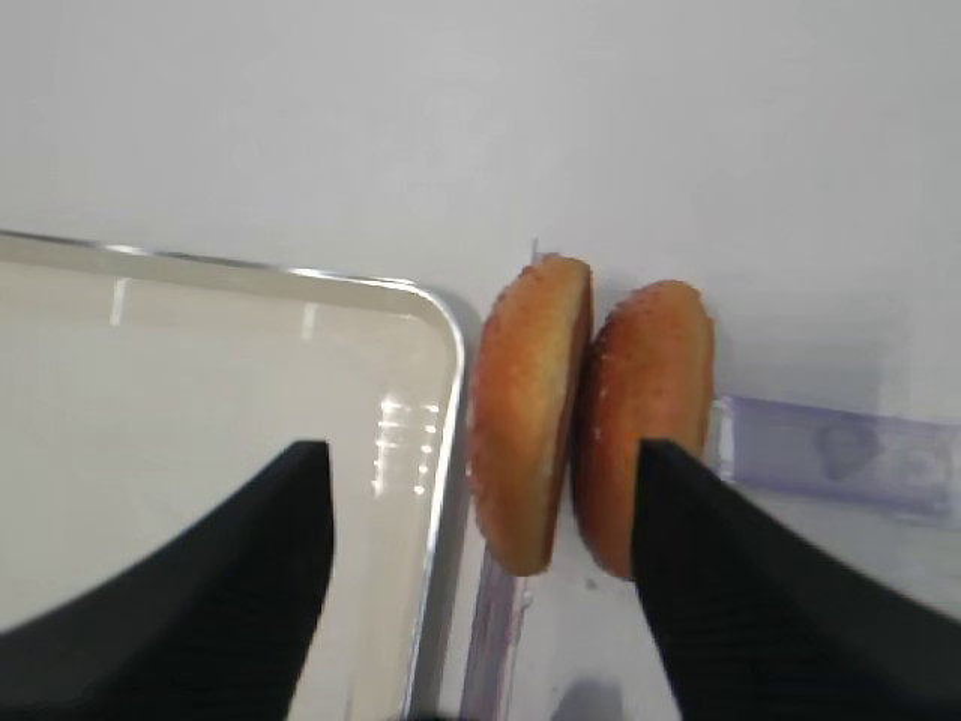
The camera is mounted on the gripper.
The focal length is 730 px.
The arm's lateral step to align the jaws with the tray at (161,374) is 13 cm to the left.
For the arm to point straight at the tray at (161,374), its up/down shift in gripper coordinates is 6 cm down.
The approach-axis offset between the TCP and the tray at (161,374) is 18 cm.
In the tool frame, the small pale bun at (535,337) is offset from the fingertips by 1 cm to the right, 0 cm up and 6 cm forward.
